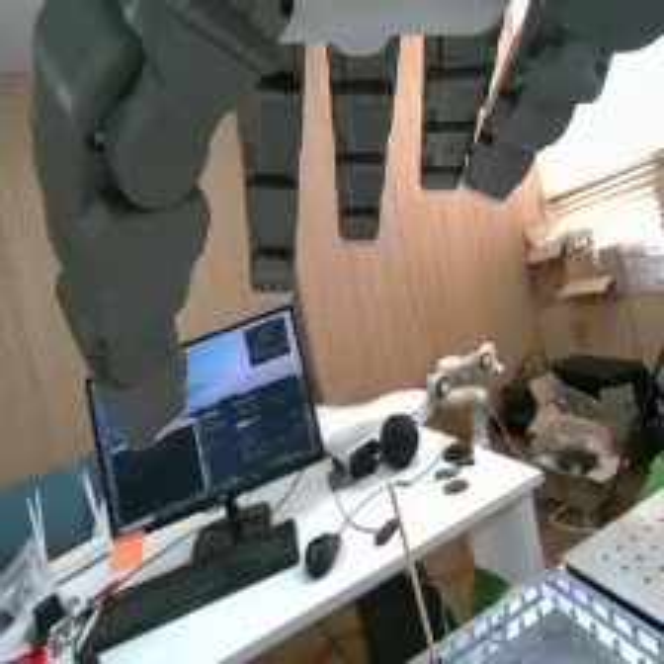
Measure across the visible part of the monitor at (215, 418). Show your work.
True size ~ 52.6 cm
Endpoints: (103, 461), (306, 385)
Size in pixels = sqrt((306 - 103)**2 + (461 - 385)**2) = 217 px
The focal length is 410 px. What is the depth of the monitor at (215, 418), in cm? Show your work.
Depth = focal length * true size / size in pixels = 410 * 52.6 / 217 = 99.4 cm
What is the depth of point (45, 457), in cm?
239.4
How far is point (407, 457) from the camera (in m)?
1.098
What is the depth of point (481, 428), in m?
2.829
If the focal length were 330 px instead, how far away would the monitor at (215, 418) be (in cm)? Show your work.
Depth = focal length * true size / size in pixels = 330 * 52.6 / 217 = 80.0 cm
